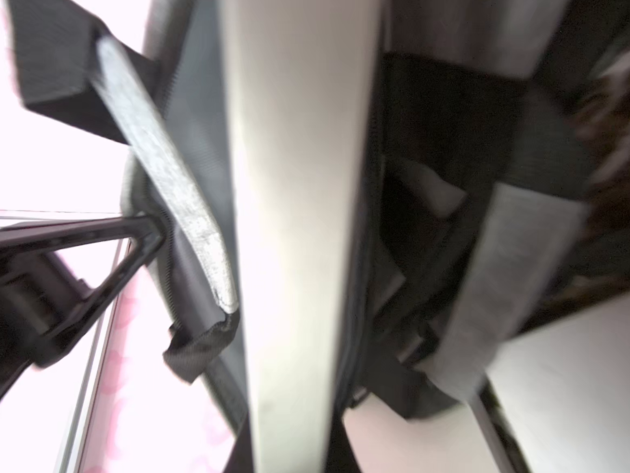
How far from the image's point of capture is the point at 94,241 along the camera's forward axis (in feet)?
0.461

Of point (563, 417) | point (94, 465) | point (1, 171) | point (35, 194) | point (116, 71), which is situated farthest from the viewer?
point (35, 194)

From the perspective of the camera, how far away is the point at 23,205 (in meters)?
0.521

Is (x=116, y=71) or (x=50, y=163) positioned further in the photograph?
(x=50, y=163)

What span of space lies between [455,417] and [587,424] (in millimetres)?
67

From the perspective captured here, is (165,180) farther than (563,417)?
No

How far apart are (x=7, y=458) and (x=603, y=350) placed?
0.699m

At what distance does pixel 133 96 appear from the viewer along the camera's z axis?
8.4 cm

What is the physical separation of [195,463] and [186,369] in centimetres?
43.8

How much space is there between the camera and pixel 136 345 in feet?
1.626

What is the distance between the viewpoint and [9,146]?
0.428 meters

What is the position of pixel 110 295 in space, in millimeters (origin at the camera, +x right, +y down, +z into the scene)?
(-120, 32, 147)

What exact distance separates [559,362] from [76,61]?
0.207 meters

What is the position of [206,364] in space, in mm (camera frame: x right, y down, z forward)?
(-60, 65, 143)

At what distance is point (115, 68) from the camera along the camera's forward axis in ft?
0.268

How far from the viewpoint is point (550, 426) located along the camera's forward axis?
125 millimetres

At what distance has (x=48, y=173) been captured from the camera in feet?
1.570

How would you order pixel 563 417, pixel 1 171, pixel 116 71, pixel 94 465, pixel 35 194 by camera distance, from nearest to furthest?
pixel 116 71 → pixel 563 417 → pixel 94 465 → pixel 1 171 → pixel 35 194

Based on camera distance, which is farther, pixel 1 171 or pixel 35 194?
pixel 35 194

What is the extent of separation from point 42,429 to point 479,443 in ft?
2.031

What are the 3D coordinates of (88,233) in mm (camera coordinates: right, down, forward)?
(-125, -1, 138)

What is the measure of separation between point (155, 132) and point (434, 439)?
0.224 metres

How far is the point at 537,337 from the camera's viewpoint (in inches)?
5.17
